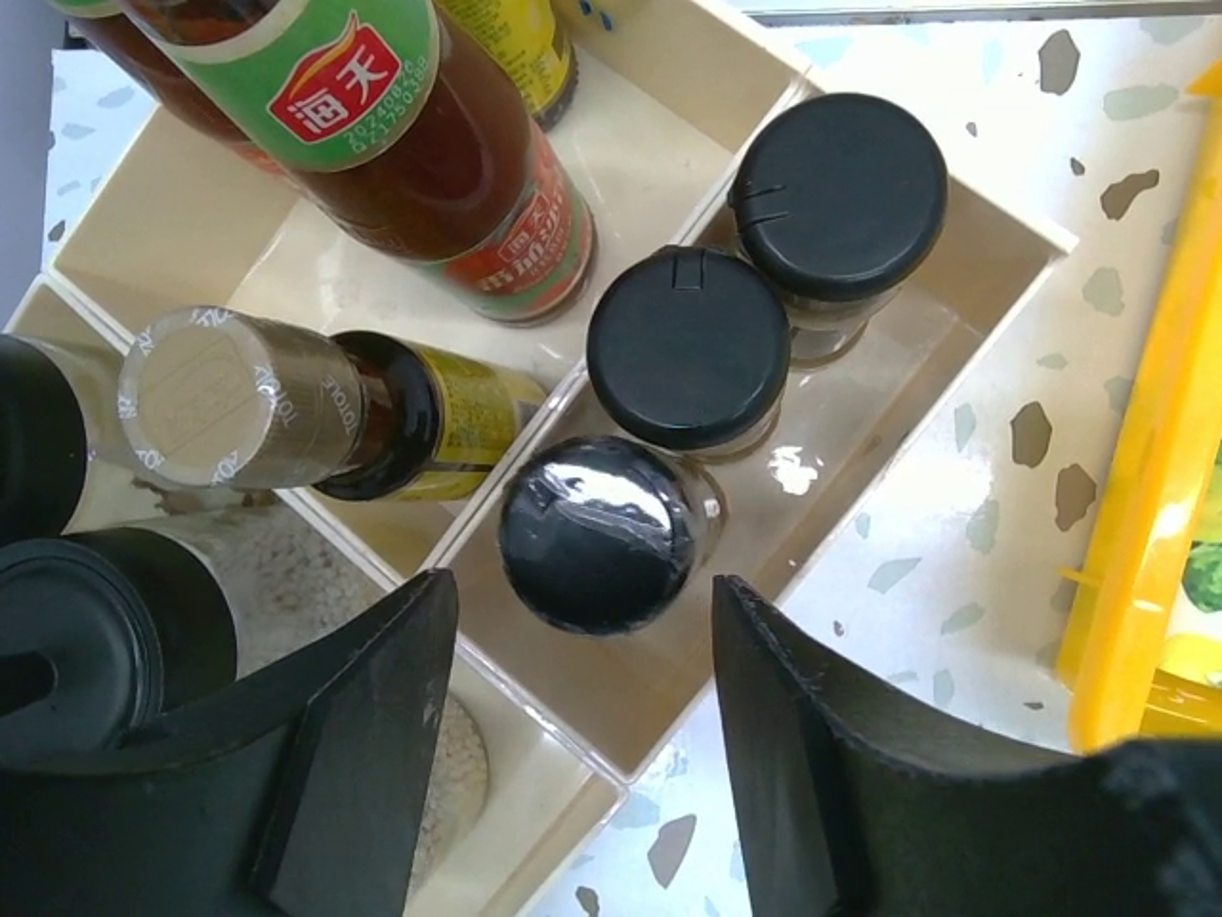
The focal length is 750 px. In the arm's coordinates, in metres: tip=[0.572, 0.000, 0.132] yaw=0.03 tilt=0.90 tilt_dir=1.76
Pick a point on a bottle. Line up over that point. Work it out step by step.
Bottle: pixel (243, 402)
Where the gripper would land: (582, 587)
Offset right in the picture ~ -0.041 m
Offset up in the picture ~ 0.031 m
Picture right, in the arm's axes = (cos(yaw), sin(yaw)) = (cos(0.03), sin(0.03)) = (1.000, 0.030)
Picture up, in the arm's axes = (-sin(yaw), cos(yaw)) = (-0.030, 1.000)
Move = offset right * picture right + offset up * picture up = -0.041 * (1.000, 0.030) + 0.031 * (-0.030, 1.000) = (-0.042, 0.030) m
Target = tip + move = (0.572, 0.000) + (-0.042, 0.030) = (0.530, 0.030) m
Length of the move = sqrt((-0.042)**2 + 0.030**2) = 0.052 m
Lined up already (within 0.02 m)? 0.052 >= 0.02, so no
